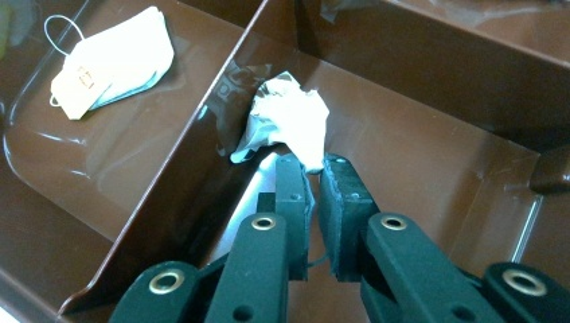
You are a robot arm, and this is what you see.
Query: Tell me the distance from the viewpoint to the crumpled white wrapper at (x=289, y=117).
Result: 100 mm
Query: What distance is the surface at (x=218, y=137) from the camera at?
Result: 108 mm
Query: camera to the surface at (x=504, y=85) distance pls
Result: 98 mm
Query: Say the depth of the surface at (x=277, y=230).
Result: 67 mm
